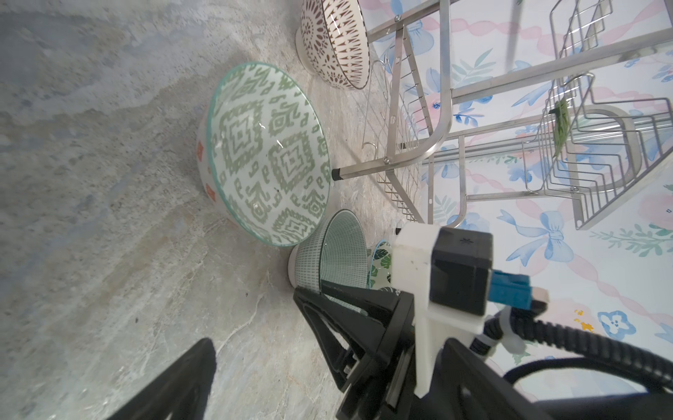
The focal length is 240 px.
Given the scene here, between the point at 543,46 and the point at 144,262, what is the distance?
0.779m

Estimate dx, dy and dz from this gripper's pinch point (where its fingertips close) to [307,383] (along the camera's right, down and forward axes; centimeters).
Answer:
(-2.6, 13.1, 17.8)

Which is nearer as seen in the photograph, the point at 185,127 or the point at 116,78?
the point at 116,78

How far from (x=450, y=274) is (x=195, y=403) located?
0.109 m

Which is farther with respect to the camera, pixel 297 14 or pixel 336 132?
pixel 336 132

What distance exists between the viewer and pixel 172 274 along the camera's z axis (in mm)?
156

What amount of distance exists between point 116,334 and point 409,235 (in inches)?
6.66

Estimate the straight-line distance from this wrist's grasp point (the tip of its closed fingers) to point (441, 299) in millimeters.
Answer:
60

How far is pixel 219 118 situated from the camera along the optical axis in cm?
16.8

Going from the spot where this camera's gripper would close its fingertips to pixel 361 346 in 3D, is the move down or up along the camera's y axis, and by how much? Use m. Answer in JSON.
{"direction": "down", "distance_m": 0.031}

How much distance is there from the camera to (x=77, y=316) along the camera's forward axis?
0.390 ft

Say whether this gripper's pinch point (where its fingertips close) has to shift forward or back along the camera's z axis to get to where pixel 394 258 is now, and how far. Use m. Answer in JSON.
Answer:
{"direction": "forward", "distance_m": 0.027}

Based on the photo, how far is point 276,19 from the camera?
0.248m

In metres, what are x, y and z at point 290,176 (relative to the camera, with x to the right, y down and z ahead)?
(-0.040, -0.035, 0.228)

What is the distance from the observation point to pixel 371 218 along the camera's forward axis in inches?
17.74

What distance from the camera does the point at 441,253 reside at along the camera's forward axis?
0.108 m

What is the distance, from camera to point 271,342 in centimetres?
22.8

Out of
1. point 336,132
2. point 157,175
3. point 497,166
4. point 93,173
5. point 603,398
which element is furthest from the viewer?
point 497,166

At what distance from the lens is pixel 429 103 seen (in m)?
0.694

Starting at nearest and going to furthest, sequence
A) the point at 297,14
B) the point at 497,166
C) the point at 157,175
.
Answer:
1. the point at 157,175
2. the point at 297,14
3. the point at 497,166

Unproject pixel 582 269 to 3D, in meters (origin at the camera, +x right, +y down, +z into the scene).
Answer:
(0.689, 0.138, 0.645)

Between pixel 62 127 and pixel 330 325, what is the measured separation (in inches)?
7.83

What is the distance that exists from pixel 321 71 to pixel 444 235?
0.221 meters

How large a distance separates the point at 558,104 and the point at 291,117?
1.299 ft

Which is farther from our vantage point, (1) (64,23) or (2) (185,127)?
(2) (185,127)

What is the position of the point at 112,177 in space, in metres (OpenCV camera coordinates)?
(-0.123, -0.020, 0.132)

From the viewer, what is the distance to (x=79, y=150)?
0.398ft
